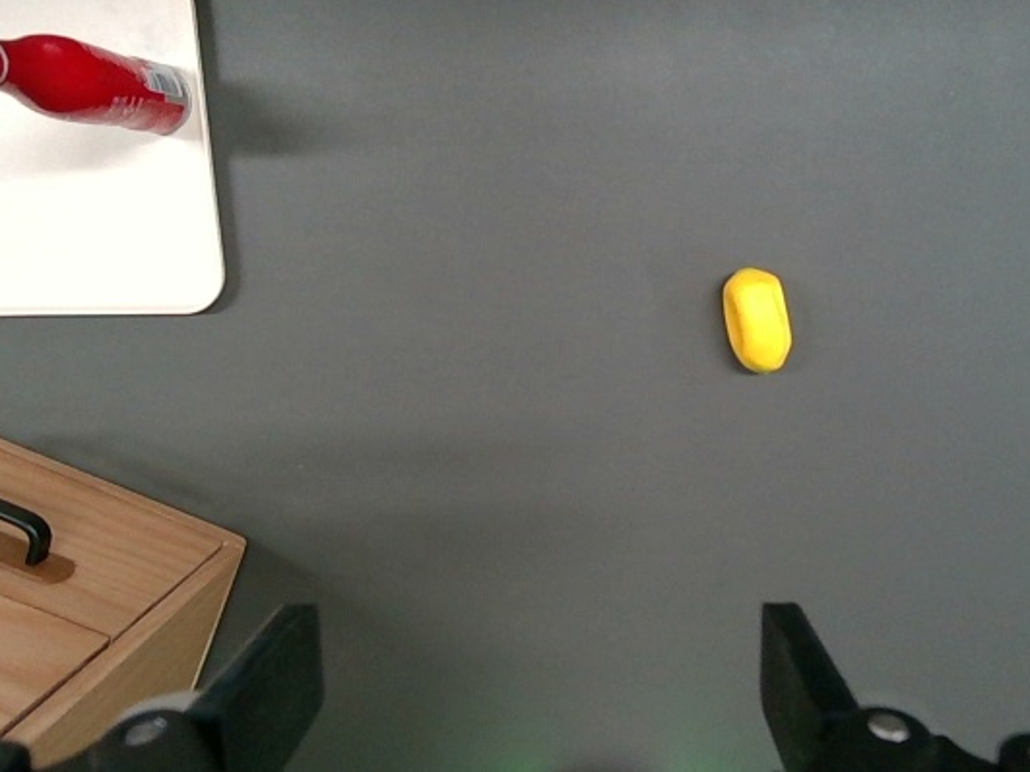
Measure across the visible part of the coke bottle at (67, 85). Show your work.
Real size ~ 5.0 cm
Opposite edges: (61, 117), (77, 39)
Size in the image = sqrt((77 - 61)**2 + (117 - 39)**2) = 80 px
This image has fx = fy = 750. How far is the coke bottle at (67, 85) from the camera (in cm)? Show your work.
Depth = focal length * real size / size in the image = 750 * 5.0 / 80 = 46.9 cm
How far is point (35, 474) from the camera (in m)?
0.610
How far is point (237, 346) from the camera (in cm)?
61.6
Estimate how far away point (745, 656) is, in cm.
67.1
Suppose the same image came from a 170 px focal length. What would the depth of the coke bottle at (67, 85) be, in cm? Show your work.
Depth = focal length * real size / size in the image = 170 * 5.0 / 80 = 10.6 cm
